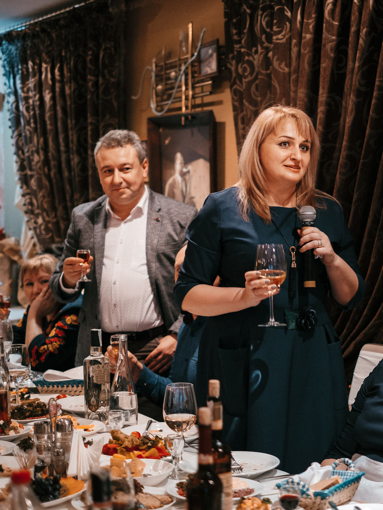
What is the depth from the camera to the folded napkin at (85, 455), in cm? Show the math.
Edge pixels: (78, 431), (71, 476)
Physical span across the line of sight ≈ 11.5 cm
Apparent span = √((78 − 71)² + (476 − 431)²) = 46 px
Focal length ≈ 1130 px
Distance from the camera = focal length × physical span / apparent span = 1130 × 11.5 / 46 = 282.5 cm
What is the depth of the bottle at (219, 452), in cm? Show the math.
Edge pixels: (213, 379), (228, 509)
Physical span across the line of sight ≈ 29.4 cm
Apparent span = √((228 − 213)² + (509 − 379)²) = 131 px
Distance from the camera = focal length × physical span / apparent span = 1130 × 29.4 / 131 = 253.6 cm
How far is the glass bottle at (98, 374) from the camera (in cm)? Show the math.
Edge pixels: (95, 328), (98, 419)
Physical span across the line of sight ≈ 28.5 cm
Apparent span = √((98 − 95)² + (419 − 328)²) = 91 px
Distance from the camera = focal length × physical span / apparent span = 1130 × 28.5 / 91 = 353.9 cm
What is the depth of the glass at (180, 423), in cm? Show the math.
Edge pixels: (179, 382), (179, 479)
Physical span across the line of sight ≈ 25.2 cm
Apparent span = 479 − 382 = 97 px
Distance from the camera = focal length × physical span / apparent span = 1130 × 25.2 / 97 = 293.6 cm
